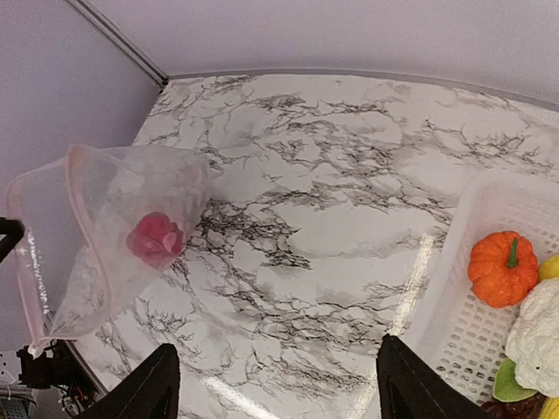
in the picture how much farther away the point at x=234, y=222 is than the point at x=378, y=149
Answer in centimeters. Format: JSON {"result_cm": 6.2}
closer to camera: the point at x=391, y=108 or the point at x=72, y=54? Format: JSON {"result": "point at x=391, y=108"}
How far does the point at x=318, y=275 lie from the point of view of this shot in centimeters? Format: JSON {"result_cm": 37.3}
